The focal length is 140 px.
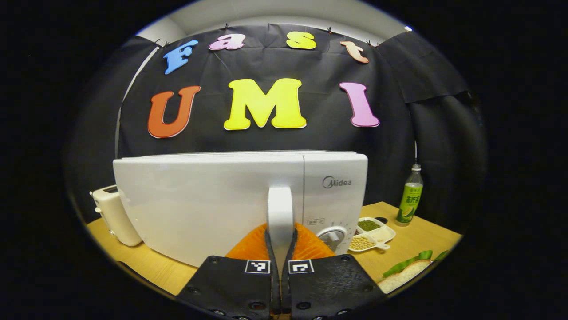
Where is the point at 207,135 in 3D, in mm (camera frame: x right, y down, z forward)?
(-324, -131, 539)

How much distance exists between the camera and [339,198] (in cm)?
15.0

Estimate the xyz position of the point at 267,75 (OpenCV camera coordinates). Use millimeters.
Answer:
(-76, -484, 573)

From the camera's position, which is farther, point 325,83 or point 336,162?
point 325,83

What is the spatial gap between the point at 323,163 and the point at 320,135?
48.3 cm

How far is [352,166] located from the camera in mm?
146

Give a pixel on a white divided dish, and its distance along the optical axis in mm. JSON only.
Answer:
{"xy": [371, 233], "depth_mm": 290}

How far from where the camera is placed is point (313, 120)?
59.1cm

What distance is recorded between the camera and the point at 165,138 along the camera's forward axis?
1.621 ft

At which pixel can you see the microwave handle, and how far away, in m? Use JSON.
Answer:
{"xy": [279, 213], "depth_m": 0.120}

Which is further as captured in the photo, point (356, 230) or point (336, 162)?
point (356, 230)

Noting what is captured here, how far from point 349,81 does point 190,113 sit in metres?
0.834

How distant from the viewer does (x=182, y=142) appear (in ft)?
1.694

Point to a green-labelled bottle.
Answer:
[409,200]

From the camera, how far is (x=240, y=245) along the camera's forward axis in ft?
0.314

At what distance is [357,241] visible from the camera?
0.890 ft

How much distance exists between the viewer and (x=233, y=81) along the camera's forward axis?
551 millimetres

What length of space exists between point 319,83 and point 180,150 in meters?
0.752

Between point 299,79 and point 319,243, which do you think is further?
point 299,79

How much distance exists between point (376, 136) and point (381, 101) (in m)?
0.270
